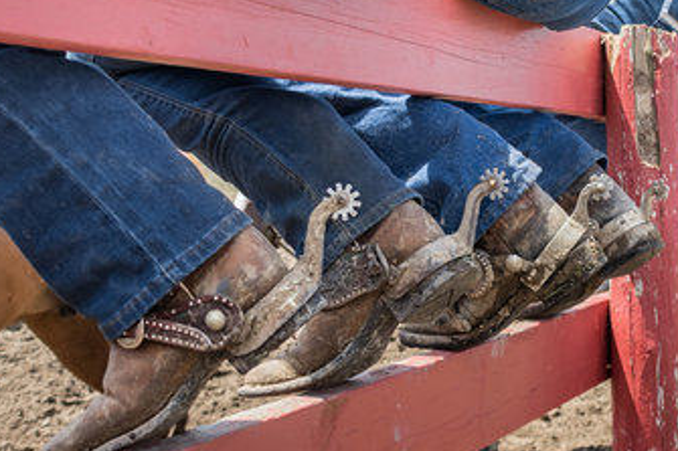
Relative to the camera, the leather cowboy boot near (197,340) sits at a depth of 1.28 metres.
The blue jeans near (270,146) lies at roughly 1.47 metres from the camera.
